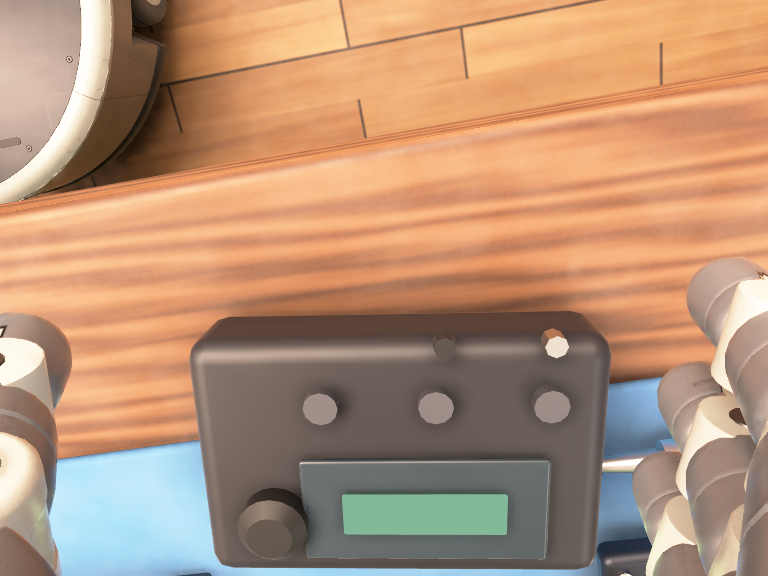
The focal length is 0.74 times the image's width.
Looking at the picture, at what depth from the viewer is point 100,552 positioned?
0.370 m

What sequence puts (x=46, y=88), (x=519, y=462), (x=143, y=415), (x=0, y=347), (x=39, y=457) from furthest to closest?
(x=46, y=88) → (x=143, y=415) → (x=519, y=462) → (x=0, y=347) → (x=39, y=457)

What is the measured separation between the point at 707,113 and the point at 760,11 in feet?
2.816

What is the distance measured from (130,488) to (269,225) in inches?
7.45

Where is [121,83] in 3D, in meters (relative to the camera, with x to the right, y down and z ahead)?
(-0.361, -0.281, 0.792)

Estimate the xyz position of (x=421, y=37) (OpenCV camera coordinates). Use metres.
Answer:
(0.061, -0.409, 0.939)

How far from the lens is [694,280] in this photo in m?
0.148

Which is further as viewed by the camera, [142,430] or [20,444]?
[142,430]

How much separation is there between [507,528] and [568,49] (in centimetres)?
86.6

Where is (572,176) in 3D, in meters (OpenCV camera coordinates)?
(0.092, -0.055, 0.282)

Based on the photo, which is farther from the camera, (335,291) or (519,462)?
(335,291)

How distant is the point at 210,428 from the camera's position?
277mm

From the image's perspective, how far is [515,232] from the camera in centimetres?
29.3

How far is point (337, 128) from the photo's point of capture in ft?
3.267

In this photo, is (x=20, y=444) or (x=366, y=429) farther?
(x=366, y=429)

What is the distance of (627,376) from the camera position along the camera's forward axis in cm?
32.2

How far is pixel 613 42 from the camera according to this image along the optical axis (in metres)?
0.934

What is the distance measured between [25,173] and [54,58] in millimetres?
160

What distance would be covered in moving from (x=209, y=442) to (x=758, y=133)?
0.987 feet

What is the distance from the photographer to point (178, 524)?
0.359 meters

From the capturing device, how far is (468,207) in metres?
0.289

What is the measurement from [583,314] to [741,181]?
0.323 ft

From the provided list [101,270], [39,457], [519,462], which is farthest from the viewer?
[101,270]
